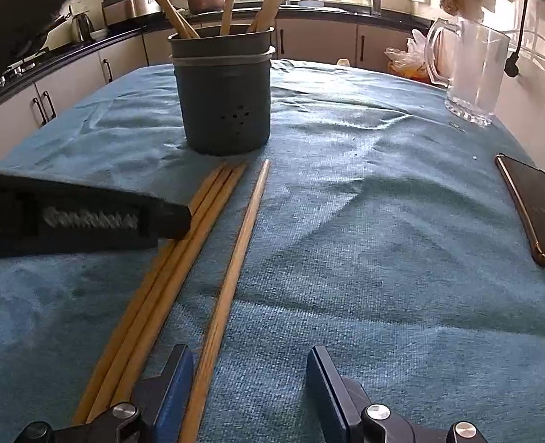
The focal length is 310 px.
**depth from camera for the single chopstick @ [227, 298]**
around 14.3 cm

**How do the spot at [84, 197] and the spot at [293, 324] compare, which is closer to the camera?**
the spot at [84, 197]

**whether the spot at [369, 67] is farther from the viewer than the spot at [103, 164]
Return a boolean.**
true

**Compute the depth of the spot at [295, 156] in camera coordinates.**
around 24.6 cm

